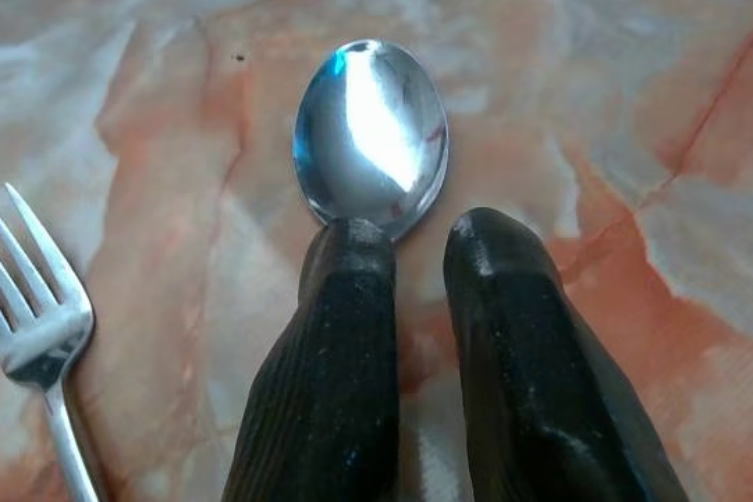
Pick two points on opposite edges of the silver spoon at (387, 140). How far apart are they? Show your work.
Actual span ≈ 4.4 cm
Edge pixels: (298, 115), (447, 157)
Apparent span = sqrt((447 - 298)^2 + (157 - 115)^2) = 155 px
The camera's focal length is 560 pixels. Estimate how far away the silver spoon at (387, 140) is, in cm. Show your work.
Distance from the camera = focal length * actual span / apparent span = 560 * 4.4 / 155 = 15.9 cm
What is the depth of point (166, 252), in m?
0.15
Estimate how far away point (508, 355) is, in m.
0.06
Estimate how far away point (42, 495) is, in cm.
11.7
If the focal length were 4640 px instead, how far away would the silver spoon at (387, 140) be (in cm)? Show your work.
Distance from the camera = focal length * actual span / apparent span = 4640 * 4.4 / 155 = 131.7 cm
